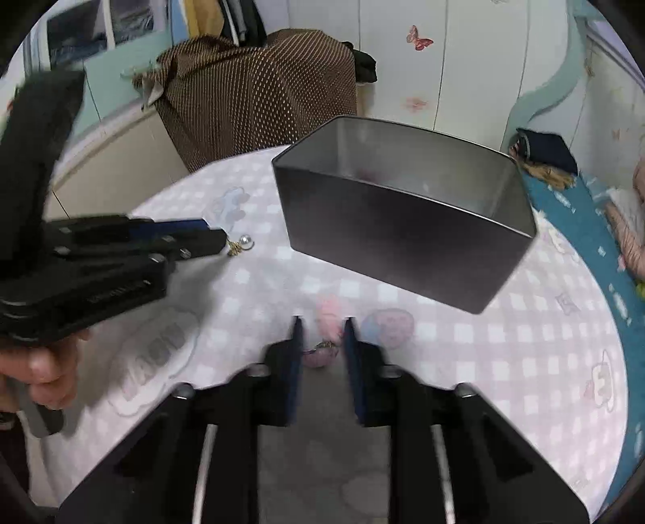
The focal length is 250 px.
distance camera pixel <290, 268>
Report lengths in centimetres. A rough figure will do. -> roughly 17 centimetres
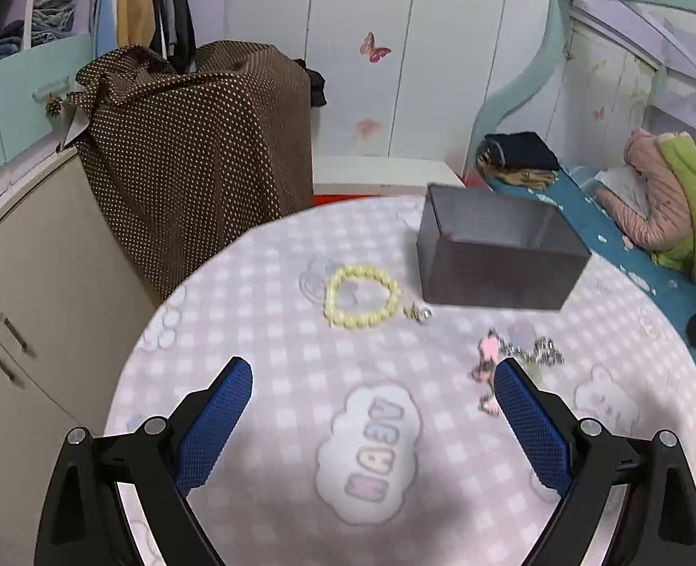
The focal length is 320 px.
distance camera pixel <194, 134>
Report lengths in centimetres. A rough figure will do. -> roughly 52 centimetres
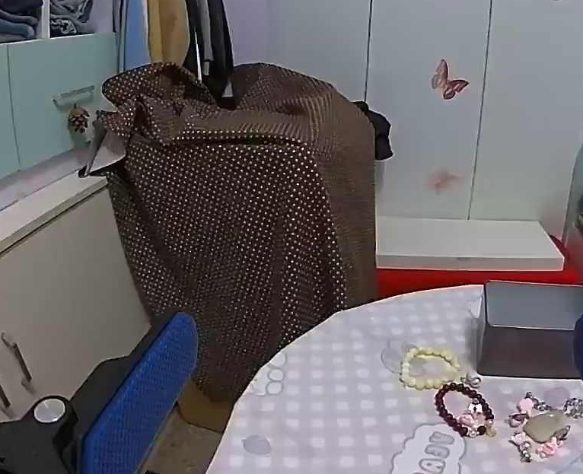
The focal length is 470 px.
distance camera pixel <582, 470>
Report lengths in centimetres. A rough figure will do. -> roughly 31 centimetres
